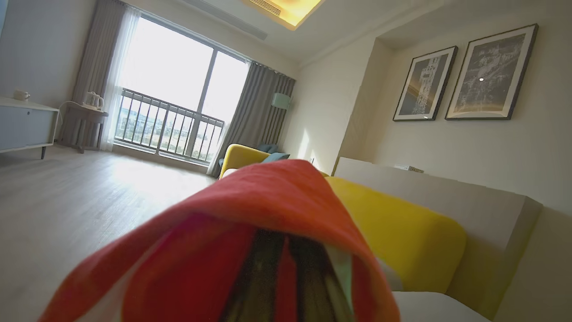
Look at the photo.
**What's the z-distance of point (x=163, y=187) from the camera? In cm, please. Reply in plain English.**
Seen from the camera, point (x=163, y=187) lies at a depth of 230 cm.

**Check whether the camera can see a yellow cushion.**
yes

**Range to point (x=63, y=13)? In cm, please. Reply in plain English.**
In camera coordinates, point (x=63, y=13) has a depth of 214 cm.

